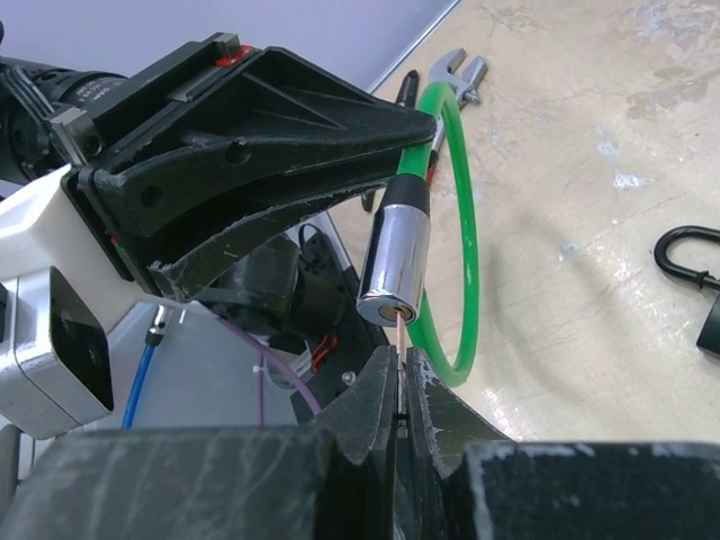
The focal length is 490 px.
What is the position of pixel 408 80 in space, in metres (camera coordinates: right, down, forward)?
(0.058, -0.220, 0.565)

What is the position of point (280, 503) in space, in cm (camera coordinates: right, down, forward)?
(-0.5, 1.5, 3.1)

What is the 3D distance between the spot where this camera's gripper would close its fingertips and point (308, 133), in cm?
9.9

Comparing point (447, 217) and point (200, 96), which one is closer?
point (200, 96)

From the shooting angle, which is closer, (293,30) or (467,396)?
(467,396)

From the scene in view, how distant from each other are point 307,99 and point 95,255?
10.2 cm

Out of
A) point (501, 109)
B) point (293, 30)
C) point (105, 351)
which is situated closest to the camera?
point (105, 351)

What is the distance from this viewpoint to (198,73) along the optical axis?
0.20m

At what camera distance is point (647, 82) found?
1.236 ft

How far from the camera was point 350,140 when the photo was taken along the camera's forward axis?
18.9 centimetres

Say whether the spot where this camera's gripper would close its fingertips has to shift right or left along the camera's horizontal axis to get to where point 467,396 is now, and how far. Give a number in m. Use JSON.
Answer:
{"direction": "right", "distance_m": 0.075}

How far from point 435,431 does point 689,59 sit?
421mm

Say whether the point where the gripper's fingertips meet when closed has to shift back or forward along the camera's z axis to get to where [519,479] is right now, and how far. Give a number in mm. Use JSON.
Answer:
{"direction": "back", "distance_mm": 117}

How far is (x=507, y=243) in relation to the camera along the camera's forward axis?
0.41 m

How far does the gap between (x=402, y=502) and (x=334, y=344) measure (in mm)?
419

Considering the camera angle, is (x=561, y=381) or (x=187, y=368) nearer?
(x=561, y=381)

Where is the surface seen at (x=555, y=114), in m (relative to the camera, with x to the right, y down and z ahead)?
(0.176, -0.141, 0.425)

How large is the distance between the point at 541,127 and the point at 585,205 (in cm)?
9.5

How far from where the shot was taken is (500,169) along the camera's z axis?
0.45 metres

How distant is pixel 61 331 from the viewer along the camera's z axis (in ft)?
0.51

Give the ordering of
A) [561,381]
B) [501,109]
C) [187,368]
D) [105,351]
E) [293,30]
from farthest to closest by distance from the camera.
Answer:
[187,368], [293,30], [501,109], [561,381], [105,351]

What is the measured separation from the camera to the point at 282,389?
530 mm

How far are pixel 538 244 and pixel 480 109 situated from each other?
17.0cm

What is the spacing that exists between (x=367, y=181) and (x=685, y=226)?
9.85 inches

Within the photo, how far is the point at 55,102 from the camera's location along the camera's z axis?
0.20m

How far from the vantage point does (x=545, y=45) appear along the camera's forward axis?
1.505ft

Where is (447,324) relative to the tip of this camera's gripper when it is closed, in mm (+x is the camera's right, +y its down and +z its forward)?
(65, 20, 281)
